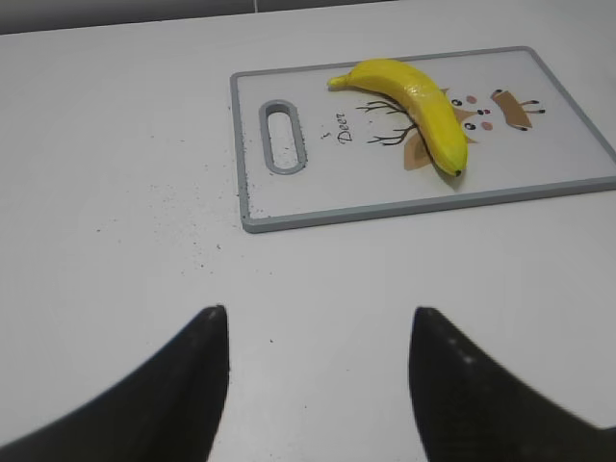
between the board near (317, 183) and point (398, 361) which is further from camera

That would be the board near (317, 183).

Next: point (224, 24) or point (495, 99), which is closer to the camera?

The closer one is point (495, 99).

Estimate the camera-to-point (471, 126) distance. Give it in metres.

It's roughly 0.477 meters from the lens.

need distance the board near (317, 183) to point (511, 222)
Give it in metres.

Somewhere around 0.172 meters.

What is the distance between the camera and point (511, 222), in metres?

The depth is 0.407 meters.

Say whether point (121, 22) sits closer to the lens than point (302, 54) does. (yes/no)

no

